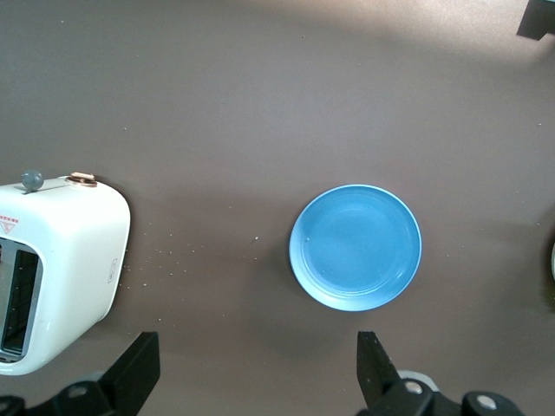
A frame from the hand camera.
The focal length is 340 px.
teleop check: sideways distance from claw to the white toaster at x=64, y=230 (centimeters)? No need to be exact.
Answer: Taken left-right from the claw, the white toaster at x=64, y=230 is located 23 cm left.
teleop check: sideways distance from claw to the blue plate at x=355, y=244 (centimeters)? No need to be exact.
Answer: Taken left-right from the claw, the blue plate at x=355, y=244 is located 13 cm right.
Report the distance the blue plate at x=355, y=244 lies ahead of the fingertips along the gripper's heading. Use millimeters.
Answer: The forward offset of the blue plate at x=355, y=244 from the gripper's fingertips along the gripper's pointing direction is 362 mm.
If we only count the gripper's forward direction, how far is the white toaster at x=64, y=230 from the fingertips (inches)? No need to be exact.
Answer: Looking down the gripper's axis, the fingertips are behind the white toaster at x=64, y=230 by 8 in.
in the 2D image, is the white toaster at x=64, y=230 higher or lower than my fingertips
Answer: The white toaster at x=64, y=230 is higher in the 2D image.
